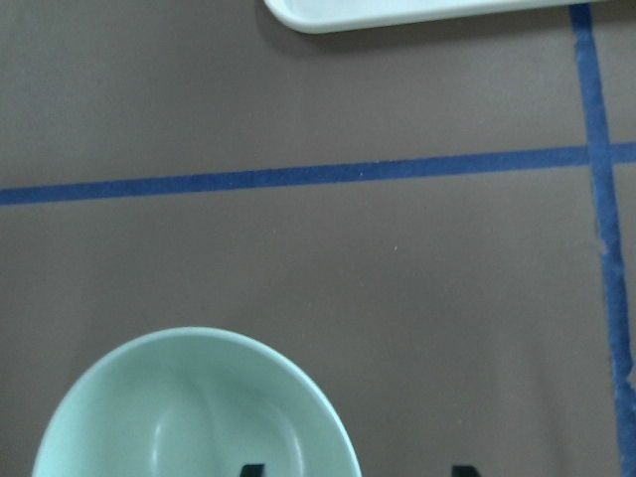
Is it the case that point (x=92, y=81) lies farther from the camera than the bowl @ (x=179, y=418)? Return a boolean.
true
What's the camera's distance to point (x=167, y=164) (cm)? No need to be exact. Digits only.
26
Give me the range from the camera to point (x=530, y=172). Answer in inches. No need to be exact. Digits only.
9
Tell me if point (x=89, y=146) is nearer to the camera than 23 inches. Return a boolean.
true
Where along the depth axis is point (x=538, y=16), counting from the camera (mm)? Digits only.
233
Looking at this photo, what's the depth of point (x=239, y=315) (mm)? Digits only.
235
